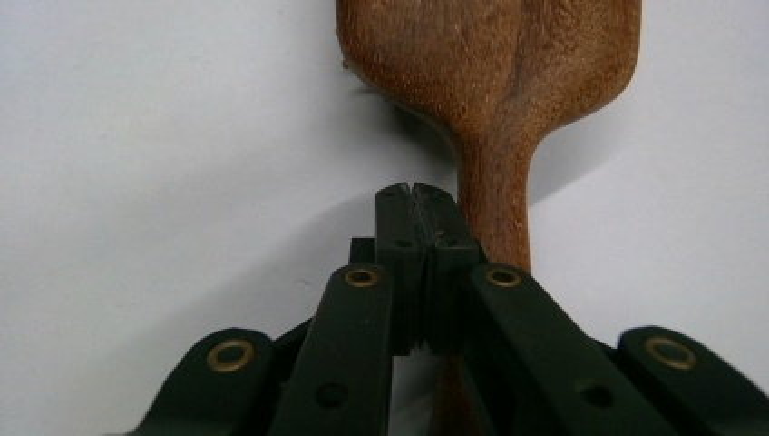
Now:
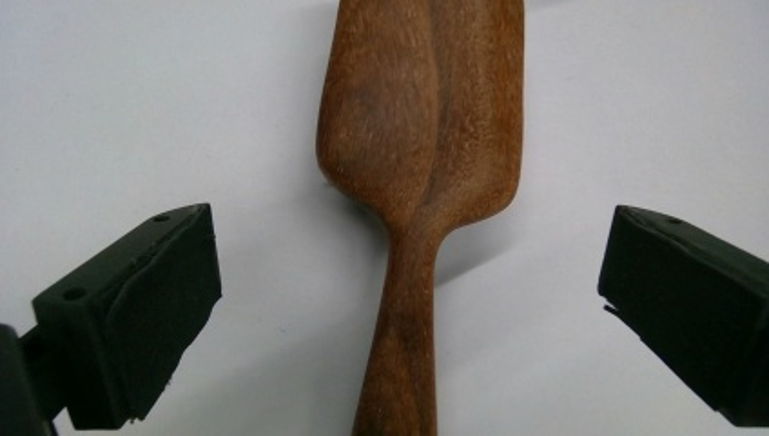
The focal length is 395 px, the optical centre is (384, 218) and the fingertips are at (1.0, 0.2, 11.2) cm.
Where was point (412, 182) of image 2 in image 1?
[489, 65]
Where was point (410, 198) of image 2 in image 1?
[488, 91]
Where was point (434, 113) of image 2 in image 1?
out of view
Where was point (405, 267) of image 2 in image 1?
[488, 193]
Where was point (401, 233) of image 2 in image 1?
[477, 145]
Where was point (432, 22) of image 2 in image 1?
out of view
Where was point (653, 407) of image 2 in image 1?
out of view
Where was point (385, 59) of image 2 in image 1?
out of view
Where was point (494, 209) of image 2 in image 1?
[606, 97]
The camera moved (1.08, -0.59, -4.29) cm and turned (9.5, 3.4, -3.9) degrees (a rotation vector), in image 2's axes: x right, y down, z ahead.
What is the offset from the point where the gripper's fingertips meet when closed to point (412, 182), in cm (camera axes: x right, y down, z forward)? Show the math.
Match in image 1: (489, 65)
Lens distortion: small
With the camera's turn undone = (489, 65) rotated by (-9.5, -3.4, 3.9) degrees = (467, 144)
Shift in x = 467 - 412 = 55 px
Pixels from centre = 467 - 384 = 83 px
Depth = (focal length * move right - pixels from centre * move ahead) / shift = (395 * 1.08 - 83 * (-4.29)) / 55 = (426.6 - (-356.07)) / 55 = 782.67 / 55 = 14.2 cm
Right of the camera = (x - centre x) * depth / focal length = (412 - 384) * 14.2 / 395 = 1.0 cm
Down from the camera = (y - centre y) * depth / focal length = (182 - 218) * 14.2 / 395 = -1.3 cm
Offset = (right, down, depth) - fingertips = (1.0, -1.3, 14.2) - (1.0, 0.2, 11.2) = (0.0, -1.5, 3.0) cm
Between the fingers? no
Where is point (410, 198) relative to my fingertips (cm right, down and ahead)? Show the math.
Match in image 1: (488, 91)
Lens distortion: small
With the camera's turn undone = (488, 91) rotated by (-9.5, -3.4, 3.9) degrees = (466, 168)
Shift in x = 466 - 410 = 56 px
Pixels from centre = 466 - 384 = 82 px
Depth = (focal length * move right - pixels from centre * move ahead) / shift = (395 * 1.08 - 82 * (-4.29)) / 56 = (426.6 - (-351.78)) / 56 = 778.38 / 56 = 13.9 cm
Right of the camera = (x - centre x) * depth / focal length = (410 - 384) * 13.9 / 395 = 0.9 cm
Down from the camera = (y - centre y) * depth / focal length = (198 - 218) * 13.9 / 395 = -0.7 cm
Offset = (right, down, depth) - fingertips = (0.9, -0.7, 13.9) - (1.0, 0.2, 11.2) = (-0.1, -0.9, 2.7) cm
Between the fingers? no
